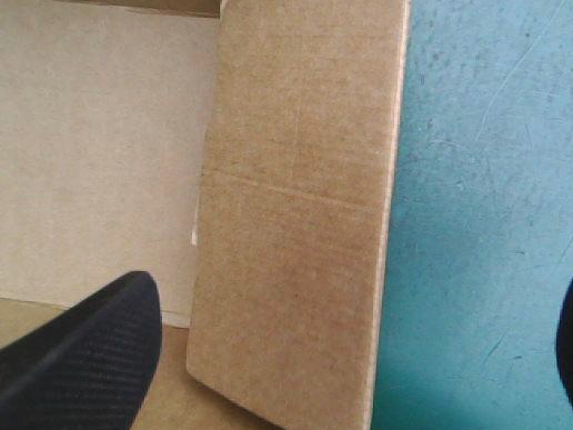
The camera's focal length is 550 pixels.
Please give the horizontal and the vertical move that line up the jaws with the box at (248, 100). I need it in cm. The move is 4.3 cm to the left and 2.2 cm up.
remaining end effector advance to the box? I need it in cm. 10.7 cm more.
